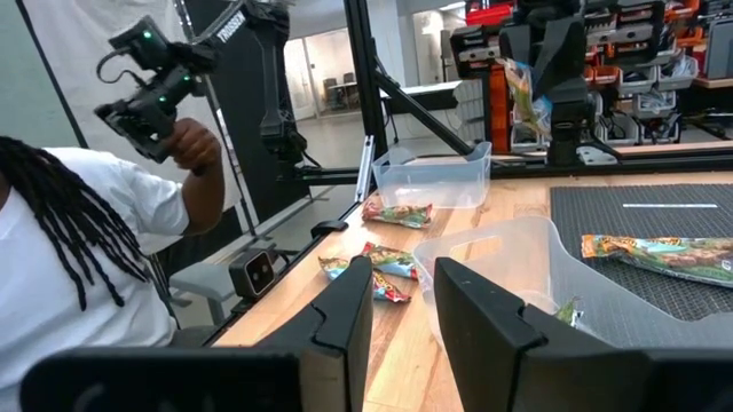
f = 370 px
How far off is point [272, 325] from whoever took this picture, in cm? Roughly is fine. Maybe 40 cm.
How far off is point [473, 183] from whoever took this picture, in cm? Roughly is fine. Maybe 62 cm.
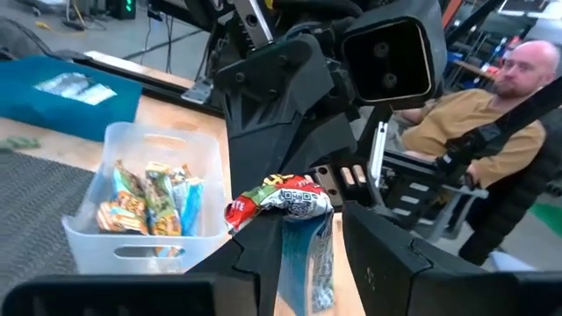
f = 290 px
How far off is point [35, 133] from whoever took this picture, in cm? Roughly is fine. Maybe 42 cm.
How far off is point [120, 222] from whoever took this picture, in cm? Roughly is fine. Maybe 28 cm.
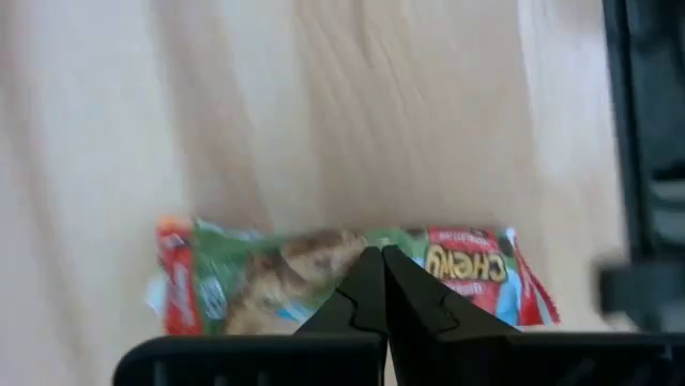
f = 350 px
How far off is the red-green granola bar @ [320, 281] from whoever took this picture, in cm? Roughly is fine. Maybe 12 cm.
How far off is point [392, 211] from whoever took this picture, in cm? Roughly is fine. Maybe 13 cm.
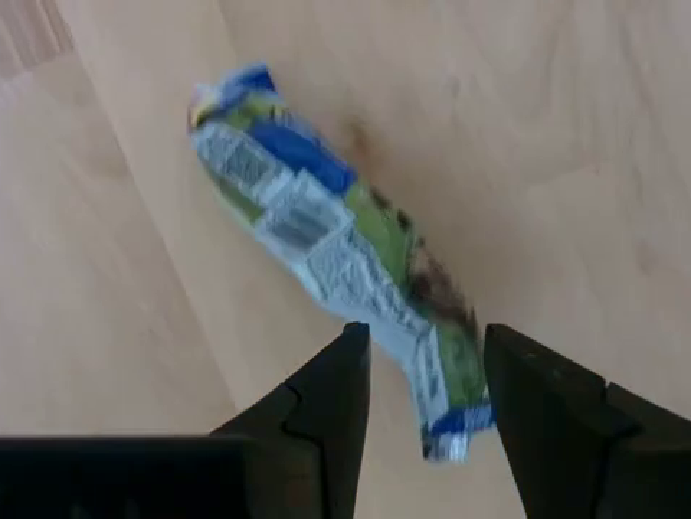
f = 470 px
How far off is the blue-and-green granola bar @ [339, 260] from whoever took this picture, in cm? Roughly is fine. Maybe 12 cm.
How far off is point [360, 136] from whoever took this picture, in cm? Roughly is fine. Maybe 14 cm.
